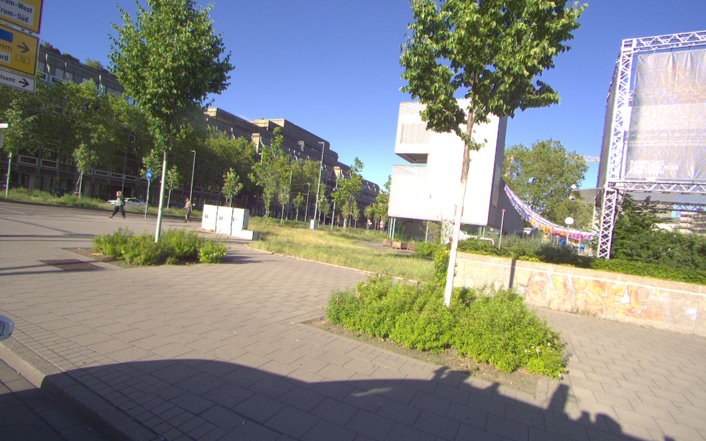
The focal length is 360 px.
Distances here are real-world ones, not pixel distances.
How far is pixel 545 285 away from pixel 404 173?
28.1 metres

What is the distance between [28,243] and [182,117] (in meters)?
4.73

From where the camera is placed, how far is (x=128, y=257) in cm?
751

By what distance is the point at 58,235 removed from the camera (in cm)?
1100

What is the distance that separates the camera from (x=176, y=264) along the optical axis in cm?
786

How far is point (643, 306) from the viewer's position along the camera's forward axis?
714 centimetres

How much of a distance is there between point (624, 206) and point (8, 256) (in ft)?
61.9

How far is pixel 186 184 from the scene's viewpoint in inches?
3129

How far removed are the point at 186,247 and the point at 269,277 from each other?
2.33m

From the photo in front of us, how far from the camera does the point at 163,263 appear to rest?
7.98 metres

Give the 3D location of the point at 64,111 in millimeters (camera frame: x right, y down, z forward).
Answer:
(-38819, -15368, 48552)

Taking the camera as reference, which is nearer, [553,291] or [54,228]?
[553,291]

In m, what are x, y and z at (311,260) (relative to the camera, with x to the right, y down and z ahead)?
(-1.36, 0.90, 11.43)

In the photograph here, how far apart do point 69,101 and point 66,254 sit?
66.3 meters

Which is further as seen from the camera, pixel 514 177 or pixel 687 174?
pixel 514 177

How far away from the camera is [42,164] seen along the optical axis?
54275mm

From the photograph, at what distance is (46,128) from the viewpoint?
46.3 meters

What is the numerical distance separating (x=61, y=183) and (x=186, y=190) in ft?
71.9

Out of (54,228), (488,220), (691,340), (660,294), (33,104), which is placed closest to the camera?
(691,340)

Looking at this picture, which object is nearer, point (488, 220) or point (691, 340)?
point (691, 340)

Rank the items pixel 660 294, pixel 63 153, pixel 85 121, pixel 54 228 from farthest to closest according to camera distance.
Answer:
pixel 63 153
pixel 85 121
pixel 54 228
pixel 660 294

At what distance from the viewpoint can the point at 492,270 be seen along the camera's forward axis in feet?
28.1

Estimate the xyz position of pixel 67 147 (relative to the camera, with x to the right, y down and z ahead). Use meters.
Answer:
(-38.60, -10.68, 48.77)
